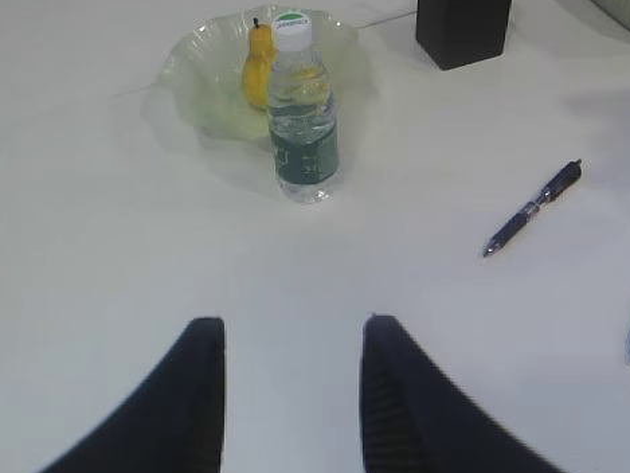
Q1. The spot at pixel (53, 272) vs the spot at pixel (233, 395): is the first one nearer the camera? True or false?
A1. False

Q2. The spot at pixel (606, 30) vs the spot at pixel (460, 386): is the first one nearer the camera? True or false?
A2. False

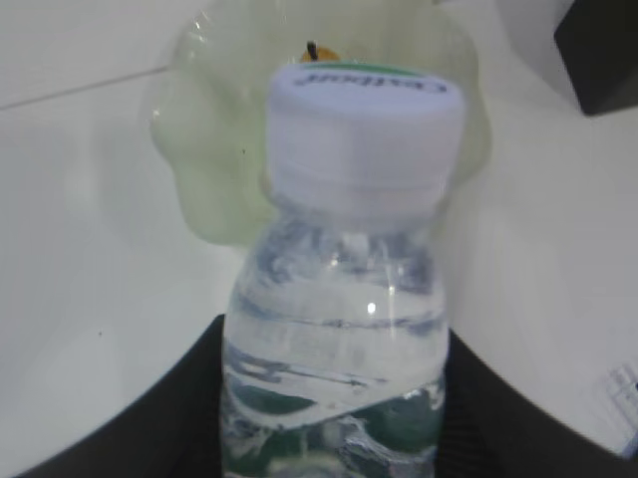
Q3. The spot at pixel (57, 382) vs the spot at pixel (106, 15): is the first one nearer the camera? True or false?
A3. True

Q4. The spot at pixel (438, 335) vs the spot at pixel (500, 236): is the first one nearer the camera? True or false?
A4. True

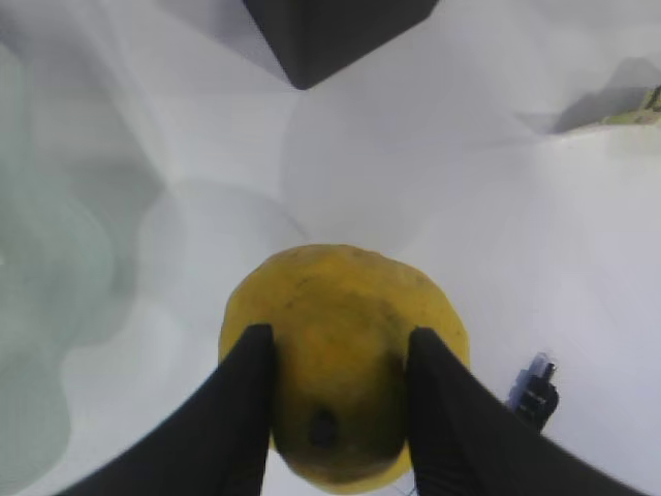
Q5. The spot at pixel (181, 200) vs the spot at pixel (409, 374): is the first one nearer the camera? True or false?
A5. False

